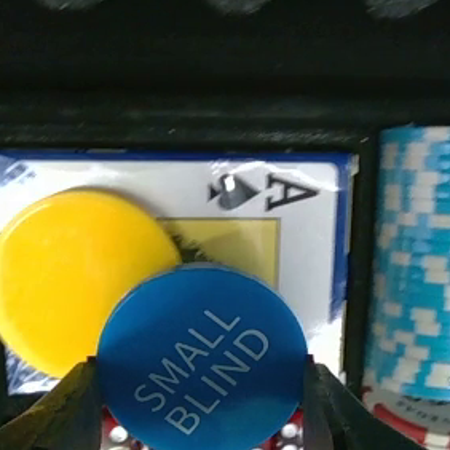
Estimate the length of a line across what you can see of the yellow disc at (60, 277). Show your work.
Physical size ≈ 4.8 cm
Endpoints: (3, 338), (131, 203)
Apparent size = √((131 - 3)² + (338 - 203)²) = 186 px
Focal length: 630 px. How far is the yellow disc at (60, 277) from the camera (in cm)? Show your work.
Depth = focal length · physical size / apparent size = 630 · 4.8 / 186 = 16.3 cm
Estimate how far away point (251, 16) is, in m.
0.137
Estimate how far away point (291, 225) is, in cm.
16.3
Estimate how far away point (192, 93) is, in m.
0.143
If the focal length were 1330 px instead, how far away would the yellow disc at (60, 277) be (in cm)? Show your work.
Depth = focal length · physical size / apparent size = 1330 · 4.8 / 186 = 34.3 cm
